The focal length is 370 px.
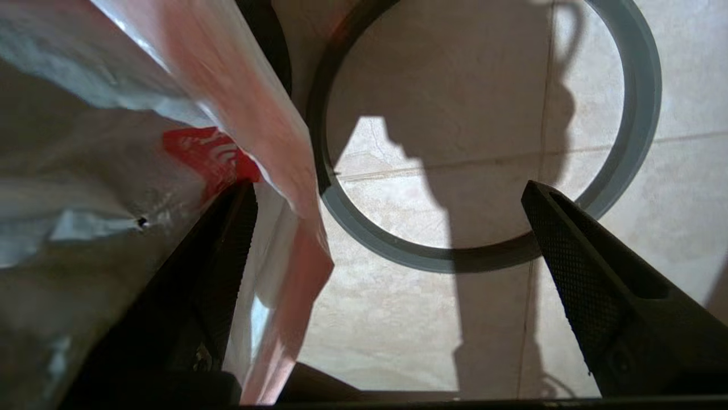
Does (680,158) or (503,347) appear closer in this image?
(680,158)

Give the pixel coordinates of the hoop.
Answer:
[398,250]

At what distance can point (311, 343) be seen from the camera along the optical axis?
1.525 feet

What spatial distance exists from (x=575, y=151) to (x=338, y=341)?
0.338 meters

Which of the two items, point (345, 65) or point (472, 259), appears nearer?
point (345, 65)

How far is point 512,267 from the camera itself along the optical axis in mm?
368

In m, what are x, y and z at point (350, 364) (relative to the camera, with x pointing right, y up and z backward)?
(-0.020, -0.210, -0.485)

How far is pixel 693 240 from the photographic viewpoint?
33.2cm

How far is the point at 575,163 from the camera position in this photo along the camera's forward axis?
11.74 inches

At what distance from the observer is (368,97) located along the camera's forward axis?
0.923 ft

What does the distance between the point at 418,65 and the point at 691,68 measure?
0.187m

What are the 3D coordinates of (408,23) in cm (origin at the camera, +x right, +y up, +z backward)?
(2.9, 12.5, -25.0)

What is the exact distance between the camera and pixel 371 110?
288mm

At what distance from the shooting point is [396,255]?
1.154 ft

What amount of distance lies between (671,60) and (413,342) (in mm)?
365

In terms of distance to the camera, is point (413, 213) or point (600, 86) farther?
point (413, 213)

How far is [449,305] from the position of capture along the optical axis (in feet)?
1.334

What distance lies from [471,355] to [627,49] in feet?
1.185
